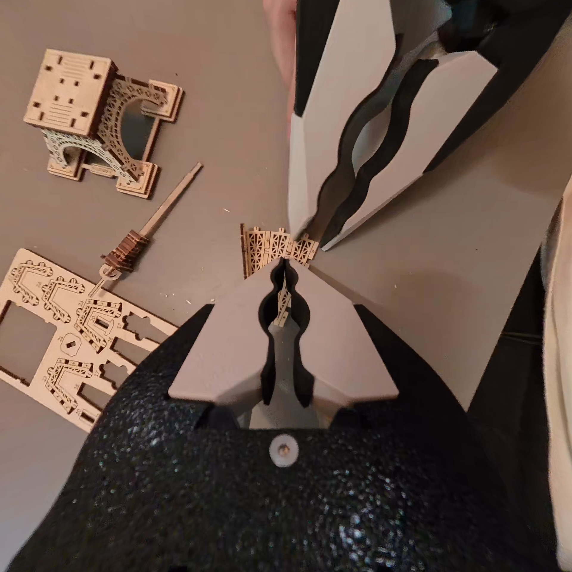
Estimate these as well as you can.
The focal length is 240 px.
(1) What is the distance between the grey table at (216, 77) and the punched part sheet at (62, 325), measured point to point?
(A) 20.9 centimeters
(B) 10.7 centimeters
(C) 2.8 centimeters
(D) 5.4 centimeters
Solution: (A)
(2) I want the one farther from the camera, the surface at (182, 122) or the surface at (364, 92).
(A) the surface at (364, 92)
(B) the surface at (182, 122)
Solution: (B)
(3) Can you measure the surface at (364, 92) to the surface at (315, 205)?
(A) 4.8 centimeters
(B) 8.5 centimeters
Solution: (A)
